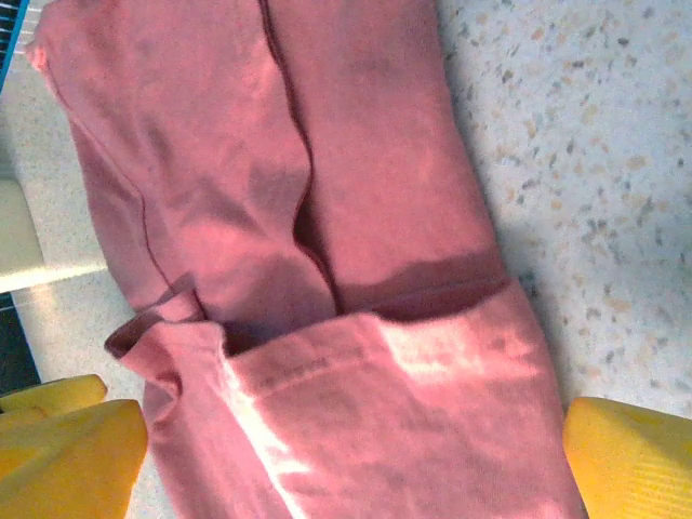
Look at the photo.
what depth is the spot at [182, 454] at 27.6 cm
So is the spot at [527, 172] further from the camera than 7 cm, would you say? Yes or no? Yes
What depth does the camera see the spot at [291, 160] at? 17.1 cm
If you measured straight from the spot at [165, 458] to the spot at [527, 172] with a ruler, what would you get? 27.9 cm
Let me know the depth of the spot at [165, 458]. 27.7 cm
what depth is the spot at [269, 269] at 18.7 cm
camera to the spot at [463, 487] distance pls 13.9 cm
